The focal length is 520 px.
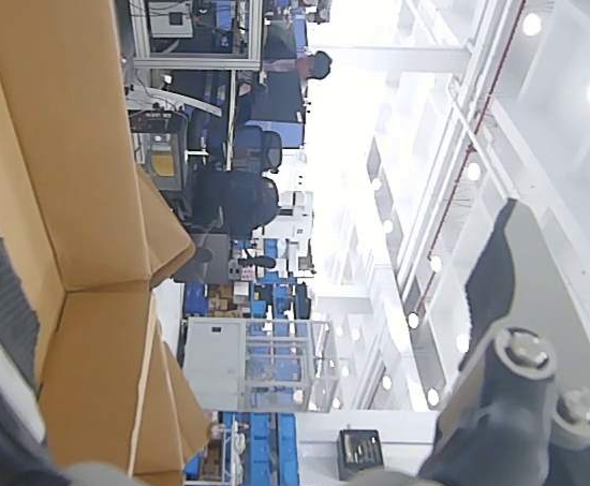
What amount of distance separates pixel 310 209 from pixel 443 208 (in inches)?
47.03

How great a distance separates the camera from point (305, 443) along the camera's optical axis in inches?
262.79

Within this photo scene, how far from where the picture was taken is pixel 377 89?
4.83m

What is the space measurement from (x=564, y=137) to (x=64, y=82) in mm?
3786

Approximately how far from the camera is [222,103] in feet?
11.01

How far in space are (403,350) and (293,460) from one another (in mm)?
2349

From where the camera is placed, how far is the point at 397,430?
6097 millimetres

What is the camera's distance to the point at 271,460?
681.5 centimetres

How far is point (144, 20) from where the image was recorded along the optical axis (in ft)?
9.41

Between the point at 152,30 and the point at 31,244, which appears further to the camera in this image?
the point at 152,30

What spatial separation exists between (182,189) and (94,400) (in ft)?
10.18

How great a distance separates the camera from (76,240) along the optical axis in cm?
34.0

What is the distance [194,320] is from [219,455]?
181.8 cm

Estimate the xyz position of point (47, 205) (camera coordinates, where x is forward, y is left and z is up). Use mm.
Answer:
(313, 158, 23)

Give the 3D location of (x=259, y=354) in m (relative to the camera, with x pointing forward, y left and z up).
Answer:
(6.528, 0.450, -1.365)

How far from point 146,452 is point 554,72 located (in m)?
3.75

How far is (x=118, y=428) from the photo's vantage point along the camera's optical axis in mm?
309

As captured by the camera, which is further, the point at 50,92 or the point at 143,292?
the point at 143,292

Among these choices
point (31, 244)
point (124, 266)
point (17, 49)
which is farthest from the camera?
point (124, 266)

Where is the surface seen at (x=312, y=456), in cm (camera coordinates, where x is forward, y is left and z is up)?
(662.5, -20.1, -258.5)

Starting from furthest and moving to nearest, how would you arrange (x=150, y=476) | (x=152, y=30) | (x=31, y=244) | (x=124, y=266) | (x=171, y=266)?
(x=152, y=30)
(x=150, y=476)
(x=171, y=266)
(x=124, y=266)
(x=31, y=244)

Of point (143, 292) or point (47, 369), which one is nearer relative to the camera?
point (47, 369)

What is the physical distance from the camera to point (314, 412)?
648.9 centimetres
